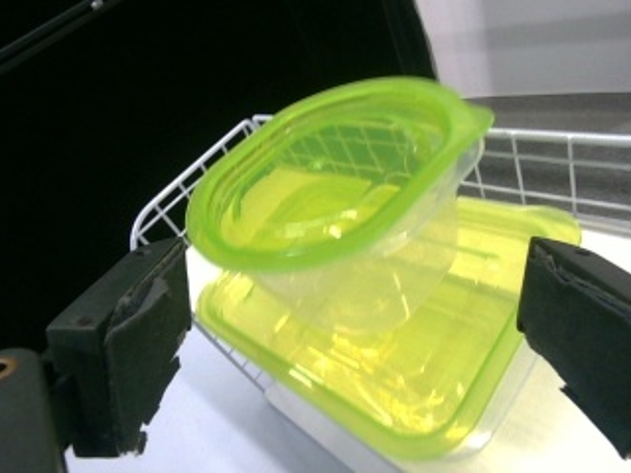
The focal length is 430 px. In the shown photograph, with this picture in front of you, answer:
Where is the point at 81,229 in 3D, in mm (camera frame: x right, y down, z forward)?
(-591, -17, 1082)

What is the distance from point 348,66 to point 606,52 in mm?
839

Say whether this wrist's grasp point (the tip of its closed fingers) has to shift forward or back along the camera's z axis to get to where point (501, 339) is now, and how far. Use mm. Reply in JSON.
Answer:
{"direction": "forward", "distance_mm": 29}

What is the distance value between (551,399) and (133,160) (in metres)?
1.144

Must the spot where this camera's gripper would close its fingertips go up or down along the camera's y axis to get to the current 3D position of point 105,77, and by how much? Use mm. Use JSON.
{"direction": "up", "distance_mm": 390}

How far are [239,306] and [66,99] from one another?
1006mm

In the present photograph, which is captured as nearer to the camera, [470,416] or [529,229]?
[470,416]

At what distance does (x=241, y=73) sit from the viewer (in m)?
1.263

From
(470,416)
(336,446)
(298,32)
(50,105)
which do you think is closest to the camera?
(470,416)

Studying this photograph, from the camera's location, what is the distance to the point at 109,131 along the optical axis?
3.508 feet

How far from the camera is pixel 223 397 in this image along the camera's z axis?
0.496 meters

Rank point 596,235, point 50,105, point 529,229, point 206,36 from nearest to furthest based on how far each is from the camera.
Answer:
point 529,229, point 596,235, point 50,105, point 206,36

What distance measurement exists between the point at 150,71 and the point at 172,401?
88.5cm

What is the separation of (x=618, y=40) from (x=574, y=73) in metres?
0.164

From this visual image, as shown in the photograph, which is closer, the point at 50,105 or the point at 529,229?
the point at 529,229

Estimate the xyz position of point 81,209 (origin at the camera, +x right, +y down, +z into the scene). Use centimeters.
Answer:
(-58.5, -6.7, 107.1)

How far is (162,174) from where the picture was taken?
118.6cm

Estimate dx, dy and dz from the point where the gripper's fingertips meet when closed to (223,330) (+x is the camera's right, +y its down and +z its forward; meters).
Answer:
(-0.052, 0.038, 0.089)

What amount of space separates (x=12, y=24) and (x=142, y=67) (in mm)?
274

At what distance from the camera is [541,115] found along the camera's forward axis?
1.612 meters

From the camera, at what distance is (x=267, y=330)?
19.7 centimetres

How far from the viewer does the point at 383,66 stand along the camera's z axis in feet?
4.497

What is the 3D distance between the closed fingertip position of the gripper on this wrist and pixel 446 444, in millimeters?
63

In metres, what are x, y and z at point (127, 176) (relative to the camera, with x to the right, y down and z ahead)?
(-0.494, -0.158, 1.125)

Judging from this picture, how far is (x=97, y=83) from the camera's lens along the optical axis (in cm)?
102.4

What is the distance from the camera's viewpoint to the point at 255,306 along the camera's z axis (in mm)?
214

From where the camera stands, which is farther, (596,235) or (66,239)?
(66,239)
